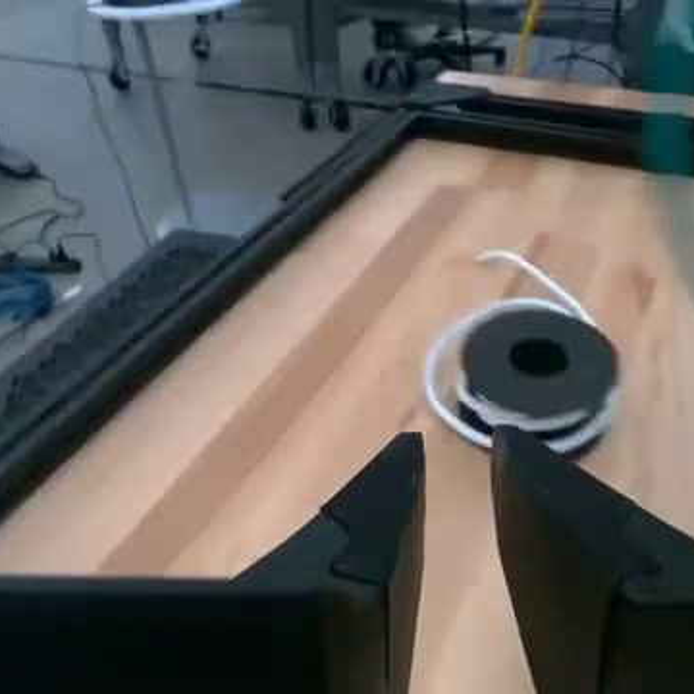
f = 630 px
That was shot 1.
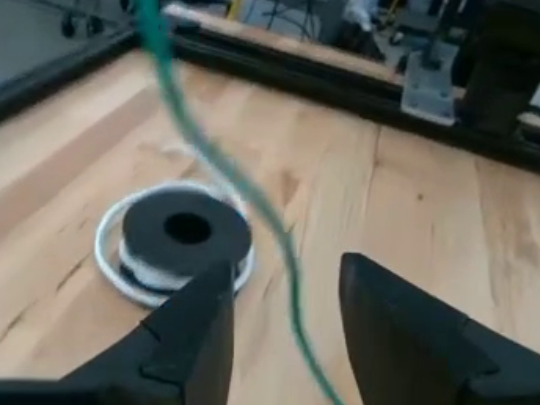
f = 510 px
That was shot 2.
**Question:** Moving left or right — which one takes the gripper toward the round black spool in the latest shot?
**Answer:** Left.

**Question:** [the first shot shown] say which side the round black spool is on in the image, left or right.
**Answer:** Right.

